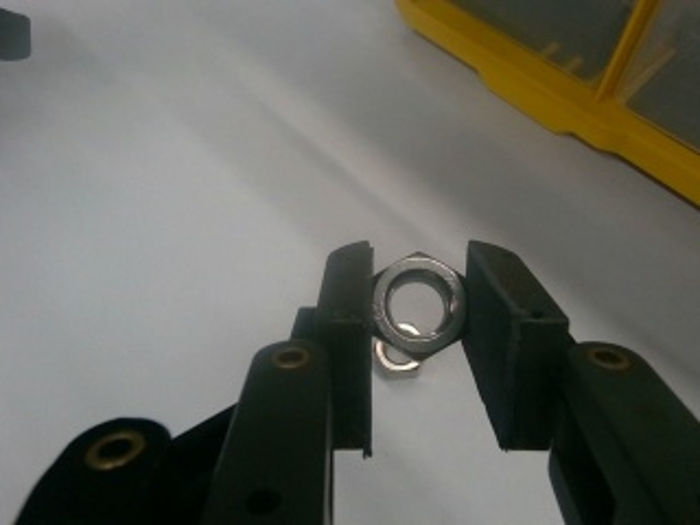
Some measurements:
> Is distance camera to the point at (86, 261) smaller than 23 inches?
yep
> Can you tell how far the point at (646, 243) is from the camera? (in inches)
approximately 8.4 inches
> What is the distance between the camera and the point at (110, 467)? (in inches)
approximately 2.2 inches
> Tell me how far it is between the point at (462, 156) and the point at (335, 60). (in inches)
approximately 4.2 inches
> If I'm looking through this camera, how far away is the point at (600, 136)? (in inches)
approximately 8.9 inches
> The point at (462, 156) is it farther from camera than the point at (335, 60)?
nope
